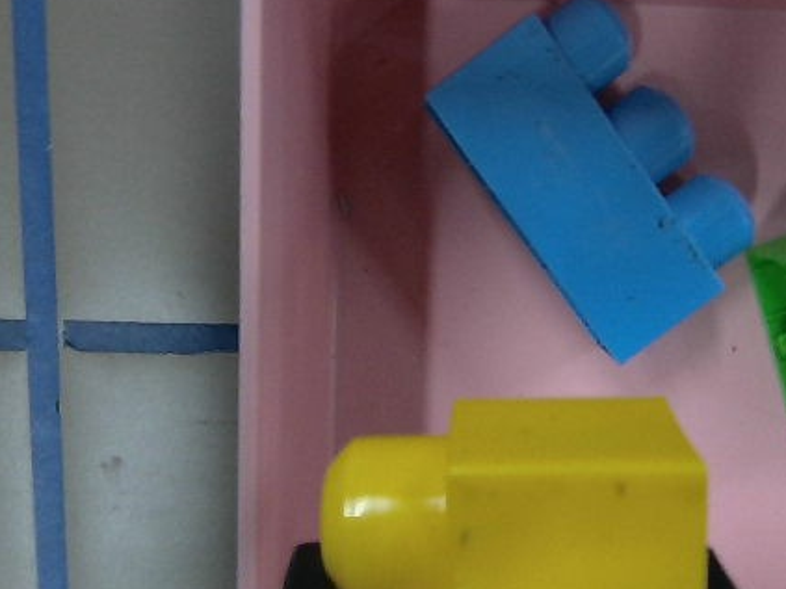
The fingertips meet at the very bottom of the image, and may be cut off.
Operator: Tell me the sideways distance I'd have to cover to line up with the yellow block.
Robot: 0.2in right
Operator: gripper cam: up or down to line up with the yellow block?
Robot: up
